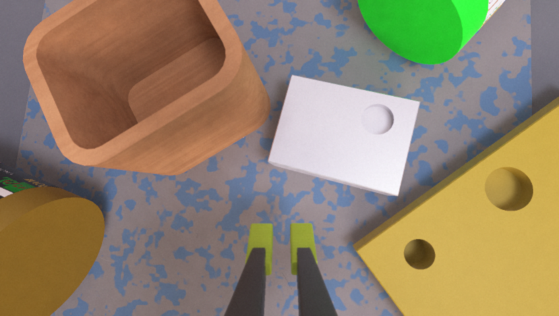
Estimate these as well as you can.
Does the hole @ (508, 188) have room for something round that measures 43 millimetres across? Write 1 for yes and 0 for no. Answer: 0
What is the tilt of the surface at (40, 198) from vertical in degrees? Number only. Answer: 20
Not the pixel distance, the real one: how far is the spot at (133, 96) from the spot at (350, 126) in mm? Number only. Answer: 127
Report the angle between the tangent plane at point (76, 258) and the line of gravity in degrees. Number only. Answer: 0
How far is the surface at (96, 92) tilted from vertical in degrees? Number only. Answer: 0
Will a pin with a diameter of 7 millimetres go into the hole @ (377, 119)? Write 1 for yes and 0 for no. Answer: 1
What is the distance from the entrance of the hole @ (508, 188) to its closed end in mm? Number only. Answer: 8
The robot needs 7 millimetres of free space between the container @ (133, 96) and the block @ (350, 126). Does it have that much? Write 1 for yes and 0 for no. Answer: 1
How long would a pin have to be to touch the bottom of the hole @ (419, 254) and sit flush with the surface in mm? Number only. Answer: 13
